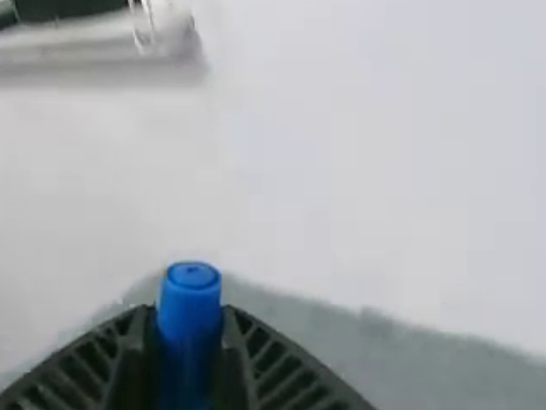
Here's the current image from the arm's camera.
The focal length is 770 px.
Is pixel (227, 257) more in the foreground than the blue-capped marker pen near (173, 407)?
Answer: no
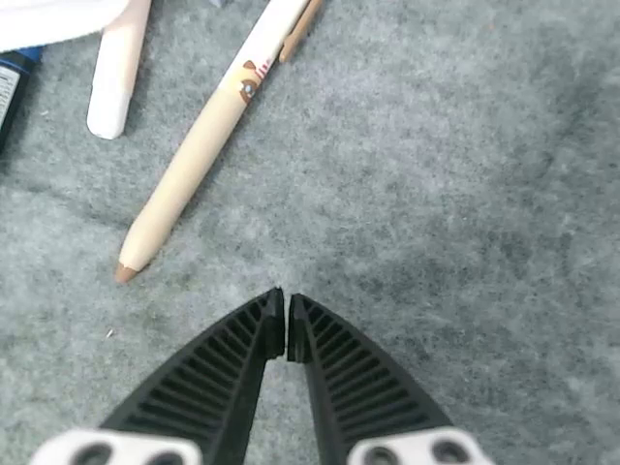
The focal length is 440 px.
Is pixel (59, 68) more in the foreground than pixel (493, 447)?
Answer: no
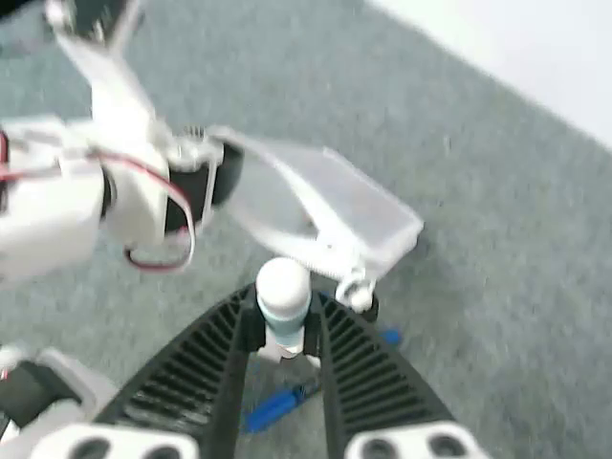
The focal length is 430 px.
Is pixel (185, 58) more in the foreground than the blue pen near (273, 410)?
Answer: no
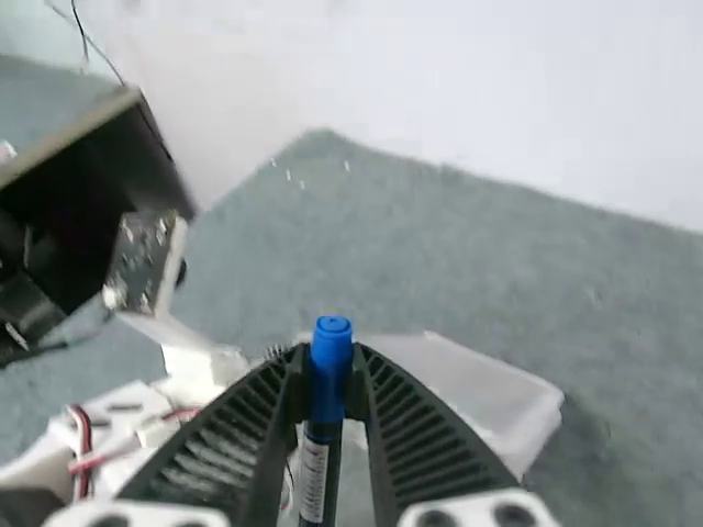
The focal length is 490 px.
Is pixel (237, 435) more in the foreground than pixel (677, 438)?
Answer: yes
